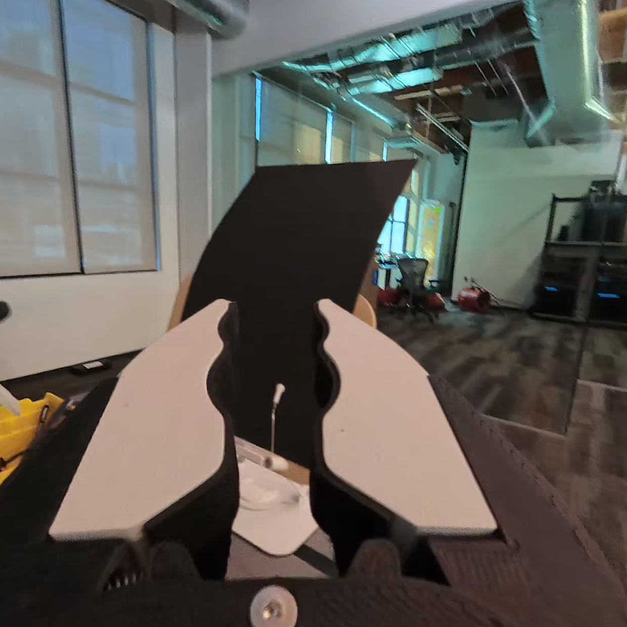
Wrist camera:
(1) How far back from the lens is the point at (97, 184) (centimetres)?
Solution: 315.7 cm
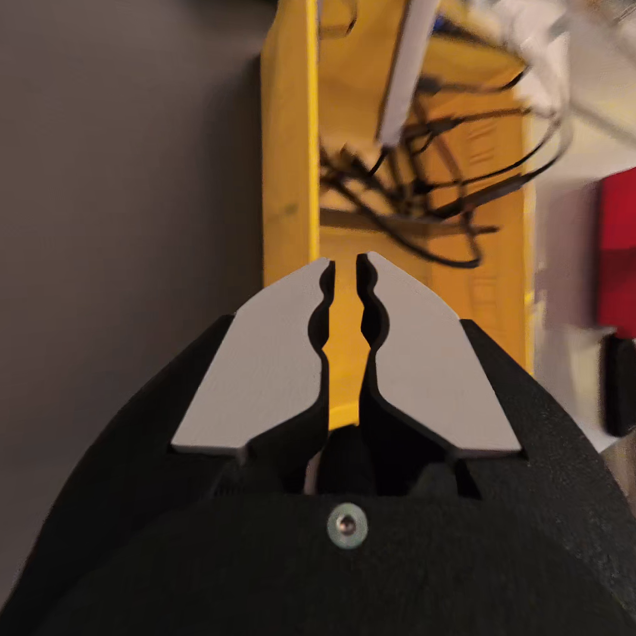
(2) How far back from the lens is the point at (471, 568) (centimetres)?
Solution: 4.7 cm
